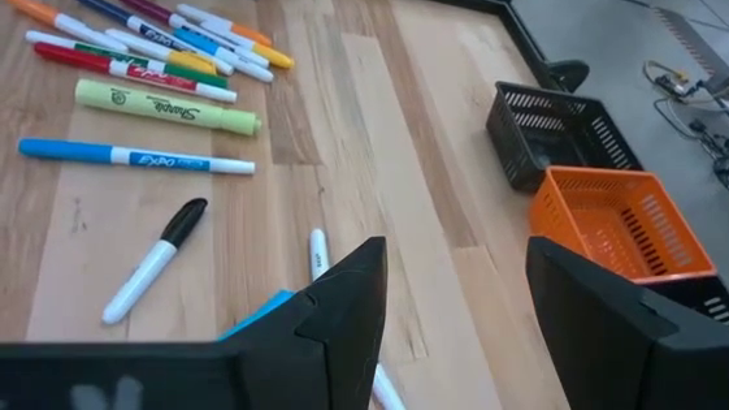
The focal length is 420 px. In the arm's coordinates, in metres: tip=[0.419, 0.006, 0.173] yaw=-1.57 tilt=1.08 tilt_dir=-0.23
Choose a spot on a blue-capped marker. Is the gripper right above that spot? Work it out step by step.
Blue-capped marker: at (82, 151)
Where the gripper would land: (304, 395)
Error right in the image: about -0.167 m
Error up in the image: about 0.126 m
Image right, in the arm's axes = (cos(yaw), sin(yaw)) = (cos(-1.57), sin(-1.57)) = (0.001, -1.000)
Image up, in the arm's axes = (-sin(yaw), cos(yaw)) = (1.000, 0.001)
Move = error right * image right + error up * image up = -0.167 * (0.001, -1.000) + 0.126 * (1.000, 0.001) = (0.126, 0.167) m
Target = tip + move = (0.419, 0.006) + (0.126, 0.167) = (0.545, 0.173) m
Distance to move = sqrt(0.126^2 + 0.167^2) = 0.209 m
Lined up (within 0.02 m)? 0.209 >= 0.02, so no
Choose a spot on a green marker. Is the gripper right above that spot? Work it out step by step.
Green marker: at (108, 96)
Where the gripper would land: (304, 395)
Error right in the image: about -0.172 m
Error up in the image: about 0.174 m
Image right, in the arm's axes = (cos(yaw), sin(yaw)) = (cos(-1.57), sin(-1.57)) = (0.001, -1.000)
Image up, in the arm's axes = (-sin(yaw), cos(yaw)) = (1.000, 0.001)
Move = error right * image right + error up * image up = -0.172 * (0.001, -1.000) + 0.174 * (1.000, 0.001) = (0.174, 0.172) m
Target = tip + move = (0.419, 0.006) + (0.174, 0.172) = (0.593, 0.178) m
Distance to move = sqrt(0.174^2 + 0.172^2) = 0.245 m
Lined up (within 0.02 m)? 0.245 >= 0.02, so no
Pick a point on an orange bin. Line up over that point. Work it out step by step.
Orange bin: at (604, 210)
Where the gripper would land: (304, 395)
Error right in the image: about 0.287 m
Error up in the image: about 0.203 m
Image right, in the arm's axes = (cos(yaw), sin(yaw)) = (cos(-1.57), sin(-1.57)) = (0.001, -1.000)
Image up, in the arm's axes = (-sin(yaw), cos(yaw)) = (1.000, 0.001)
Move = error right * image right + error up * image up = 0.287 * (0.001, -1.000) + 0.203 * (1.000, 0.001) = (0.203, -0.287) m
Target = tip + move = (0.419, 0.006) + (0.203, -0.287) = (0.622, -0.281) m
Distance to move = sqrt(0.203^2 + (-0.287)^2) = 0.352 m
Lined up to begin with (within 0.02 m)? 0.352 >= 0.02, so no
